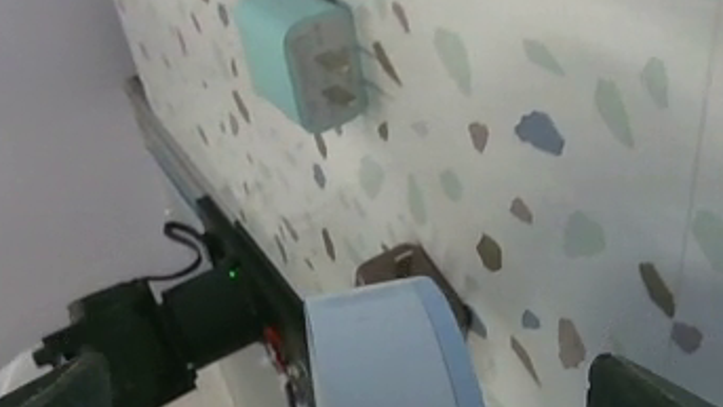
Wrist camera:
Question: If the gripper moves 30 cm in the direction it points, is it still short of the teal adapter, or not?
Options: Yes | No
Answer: No

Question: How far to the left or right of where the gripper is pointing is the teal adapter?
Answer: 1.7 cm left.

